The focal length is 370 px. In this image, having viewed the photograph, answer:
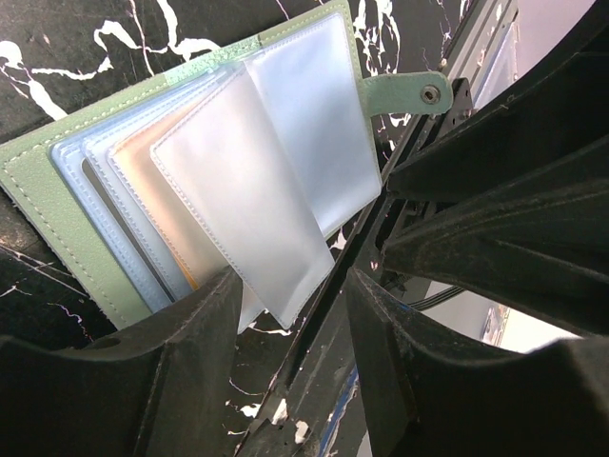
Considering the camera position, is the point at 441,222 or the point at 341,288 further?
the point at 341,288

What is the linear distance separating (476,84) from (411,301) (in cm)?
23.8

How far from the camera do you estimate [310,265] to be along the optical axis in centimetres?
17.0

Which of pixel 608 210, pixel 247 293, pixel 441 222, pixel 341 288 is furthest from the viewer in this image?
pixel 341 288

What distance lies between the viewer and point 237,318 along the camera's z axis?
5.34 inches

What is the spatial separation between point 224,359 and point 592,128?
153 mm

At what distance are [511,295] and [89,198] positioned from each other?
138mm

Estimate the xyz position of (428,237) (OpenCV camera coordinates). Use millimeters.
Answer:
(44, 2, 124)

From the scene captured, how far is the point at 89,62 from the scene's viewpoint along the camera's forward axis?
110 mm

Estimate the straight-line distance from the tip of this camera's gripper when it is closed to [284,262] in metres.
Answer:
0.008

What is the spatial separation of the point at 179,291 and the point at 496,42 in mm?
456

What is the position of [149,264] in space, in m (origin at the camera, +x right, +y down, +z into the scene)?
(-0.050, 0.011, 0.126)

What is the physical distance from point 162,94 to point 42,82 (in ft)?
0.108

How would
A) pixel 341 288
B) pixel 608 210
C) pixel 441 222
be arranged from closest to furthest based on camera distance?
pixel 608 210 < pixel 441 222 < pixel 341 288

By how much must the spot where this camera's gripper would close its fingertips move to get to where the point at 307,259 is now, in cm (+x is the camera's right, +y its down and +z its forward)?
(0.6, -0.6, 1.8)

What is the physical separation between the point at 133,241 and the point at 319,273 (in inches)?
3.36

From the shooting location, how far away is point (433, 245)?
0.410ft

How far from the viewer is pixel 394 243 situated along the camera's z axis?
133 mm

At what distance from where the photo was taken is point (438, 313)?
0.388 meters

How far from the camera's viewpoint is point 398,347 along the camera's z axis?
0.075 metres

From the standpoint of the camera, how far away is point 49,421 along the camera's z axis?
0.039 metres

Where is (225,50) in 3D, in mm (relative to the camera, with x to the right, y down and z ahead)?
(-28, -69, 142)

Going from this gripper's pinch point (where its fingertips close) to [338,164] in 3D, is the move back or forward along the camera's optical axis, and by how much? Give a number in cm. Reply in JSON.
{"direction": "forward", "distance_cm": 4.4}

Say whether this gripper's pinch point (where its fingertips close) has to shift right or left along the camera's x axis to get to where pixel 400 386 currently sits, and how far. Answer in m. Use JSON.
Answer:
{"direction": "right", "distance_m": 0.022}

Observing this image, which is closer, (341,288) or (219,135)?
(219,135)

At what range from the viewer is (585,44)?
12.2cm

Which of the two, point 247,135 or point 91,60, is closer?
point 91,60
